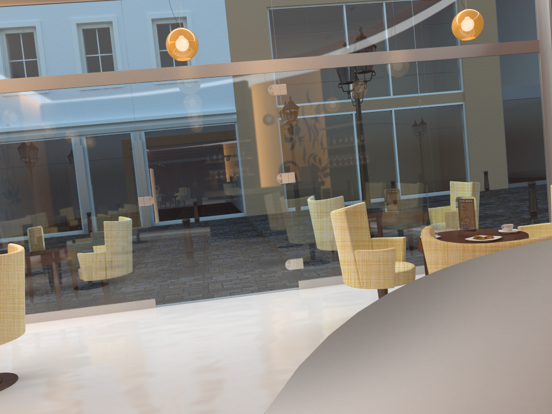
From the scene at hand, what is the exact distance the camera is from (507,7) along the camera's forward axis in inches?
243

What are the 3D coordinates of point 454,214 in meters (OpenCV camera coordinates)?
(2.13, 0.09, 6.21)

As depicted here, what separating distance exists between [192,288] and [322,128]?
235cm

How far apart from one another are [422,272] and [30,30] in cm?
517

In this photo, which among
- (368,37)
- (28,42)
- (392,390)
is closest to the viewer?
(392,390)

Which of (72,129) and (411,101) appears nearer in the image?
(72,129)

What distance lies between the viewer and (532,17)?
6213mm

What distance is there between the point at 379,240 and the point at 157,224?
247 cm

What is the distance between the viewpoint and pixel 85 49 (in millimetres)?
5555

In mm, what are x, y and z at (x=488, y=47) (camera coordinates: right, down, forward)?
(2511, -1887, 6150)

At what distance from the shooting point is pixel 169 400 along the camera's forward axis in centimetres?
327

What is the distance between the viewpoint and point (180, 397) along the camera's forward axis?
3.31 metres

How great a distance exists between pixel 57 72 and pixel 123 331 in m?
2.85

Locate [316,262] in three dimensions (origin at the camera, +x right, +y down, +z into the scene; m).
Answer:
(0.47, 0.64, 6.02)

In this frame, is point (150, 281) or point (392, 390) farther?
point (150, 281)

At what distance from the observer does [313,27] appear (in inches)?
231

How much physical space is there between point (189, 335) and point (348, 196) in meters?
2.50

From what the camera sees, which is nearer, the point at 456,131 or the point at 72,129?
the point at 72,129

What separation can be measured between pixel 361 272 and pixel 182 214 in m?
2.37

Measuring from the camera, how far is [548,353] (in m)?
0.68

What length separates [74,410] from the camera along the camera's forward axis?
3.26m

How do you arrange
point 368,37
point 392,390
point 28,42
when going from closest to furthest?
point 392,390 < point 28,42 < point 368,37

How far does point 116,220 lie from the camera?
18.7 ft
